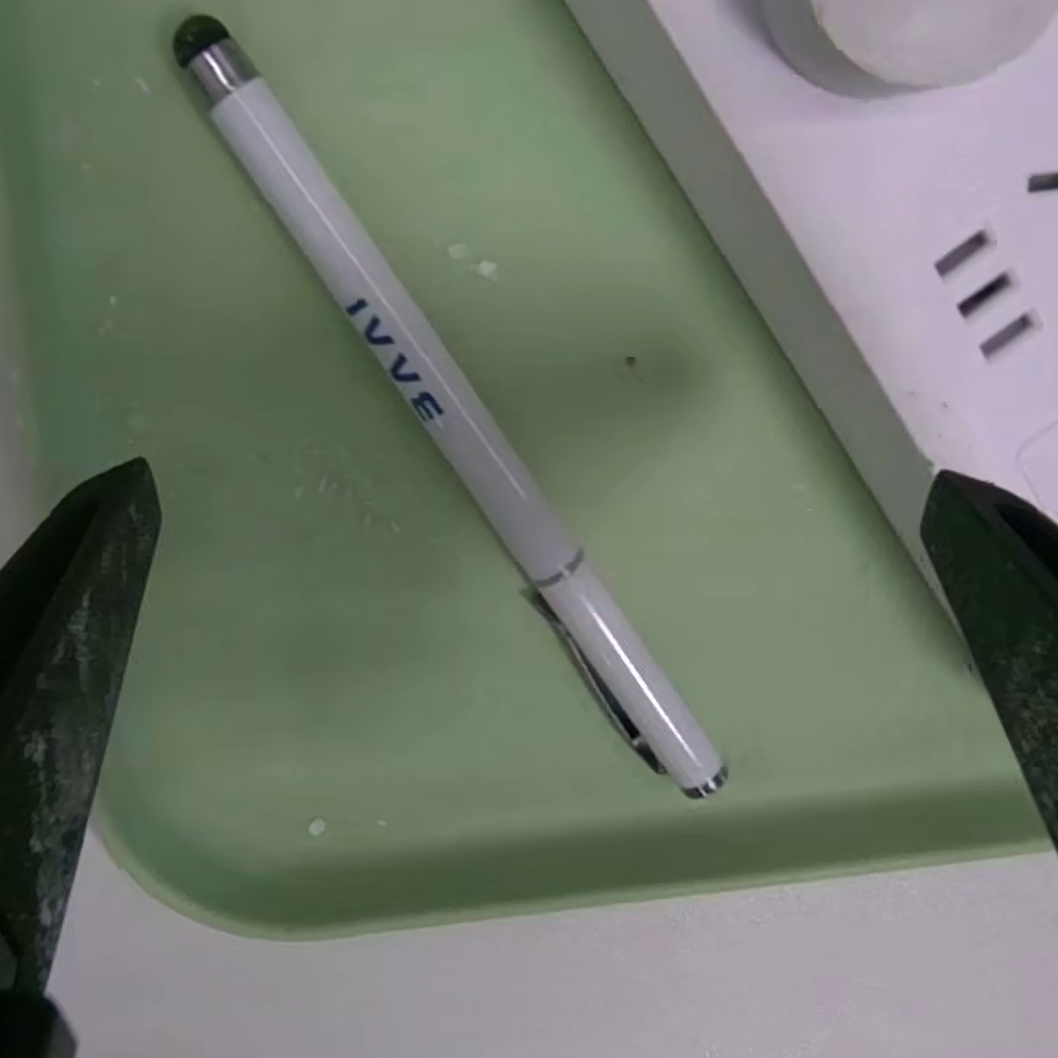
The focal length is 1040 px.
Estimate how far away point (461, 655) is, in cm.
16.8
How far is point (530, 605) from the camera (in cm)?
16.7
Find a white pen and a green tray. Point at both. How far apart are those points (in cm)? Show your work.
White pen: at (626, 677), depth ~ 16.6 cm
Green tray: at (327, 797), depth ~ 17.1 cm
Gap across the image ~ 5.3 cm
Depth gap = 17.1 - 16.6 = 0.5 cm
Straight-line distance = sqrt(gap across the image**2 + depth gap**2) = sqrt(5.3**2 + 0.5**2) = 5.3 cm
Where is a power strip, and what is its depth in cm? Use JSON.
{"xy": [975, 240], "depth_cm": 13.0}
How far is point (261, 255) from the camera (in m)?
0.15
